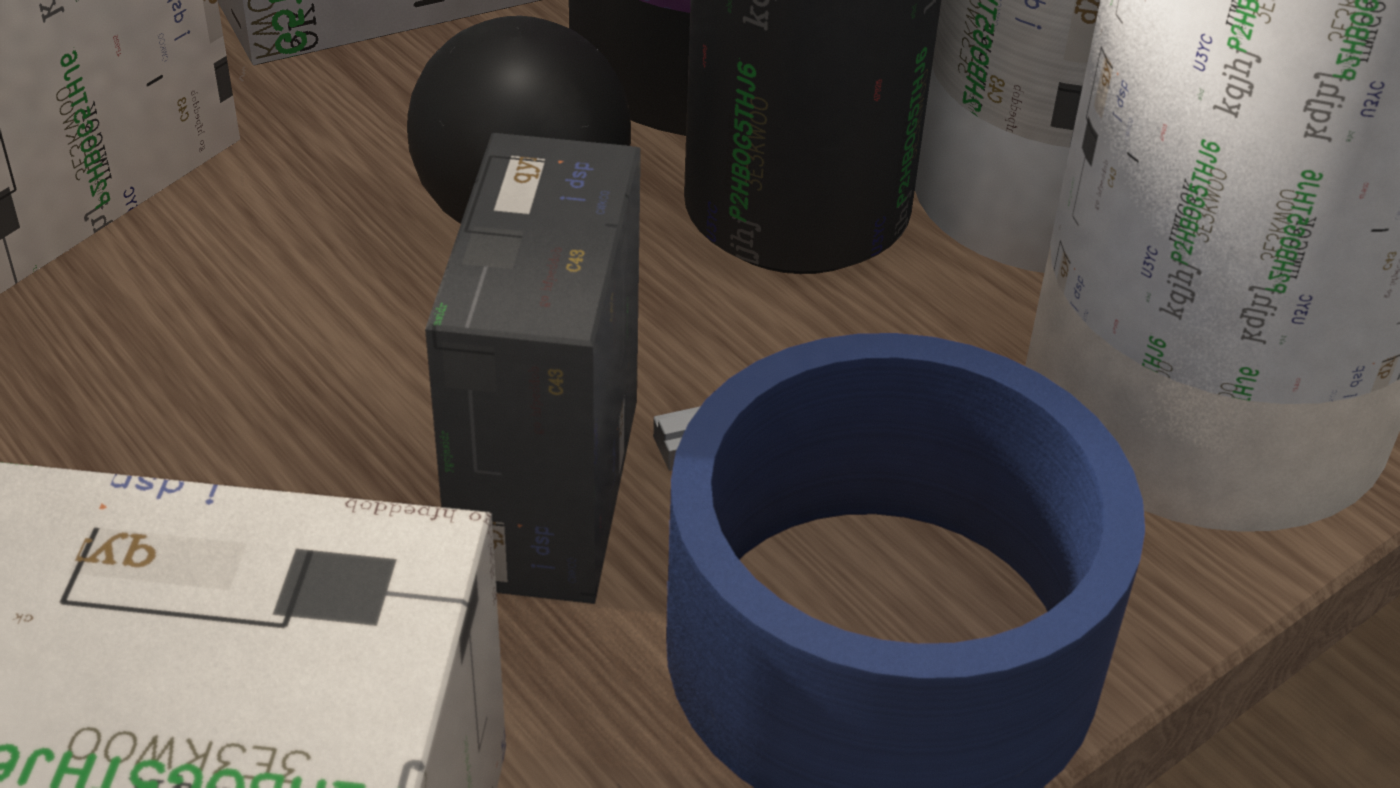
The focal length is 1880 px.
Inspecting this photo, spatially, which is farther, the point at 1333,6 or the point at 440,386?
the point at 440,386

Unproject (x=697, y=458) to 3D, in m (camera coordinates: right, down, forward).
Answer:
(0.000, 0.013, 0.368)

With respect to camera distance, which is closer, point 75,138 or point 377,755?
point 377,755

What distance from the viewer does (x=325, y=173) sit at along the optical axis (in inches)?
20.05

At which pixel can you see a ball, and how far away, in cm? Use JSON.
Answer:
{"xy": [508, 97], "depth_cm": 45.0}

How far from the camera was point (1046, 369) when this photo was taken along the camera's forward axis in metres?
0.437

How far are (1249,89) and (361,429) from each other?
0.212m

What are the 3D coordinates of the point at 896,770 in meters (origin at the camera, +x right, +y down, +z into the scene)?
(0.037, 0.070, 0.350)

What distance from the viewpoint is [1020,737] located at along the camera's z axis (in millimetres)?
351

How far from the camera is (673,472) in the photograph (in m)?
0.365

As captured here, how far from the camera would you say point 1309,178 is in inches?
14.08

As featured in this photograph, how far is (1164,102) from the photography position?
0.366 m

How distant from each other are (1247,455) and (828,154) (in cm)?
12.1

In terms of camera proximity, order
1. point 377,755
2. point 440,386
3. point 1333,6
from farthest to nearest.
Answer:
1. point 440,386
2. point 1333,6
3. point 377,755

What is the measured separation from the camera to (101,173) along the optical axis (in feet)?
1.573

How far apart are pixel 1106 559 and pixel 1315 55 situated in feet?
0.327

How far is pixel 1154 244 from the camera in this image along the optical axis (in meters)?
0.385

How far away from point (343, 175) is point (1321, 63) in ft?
0.880
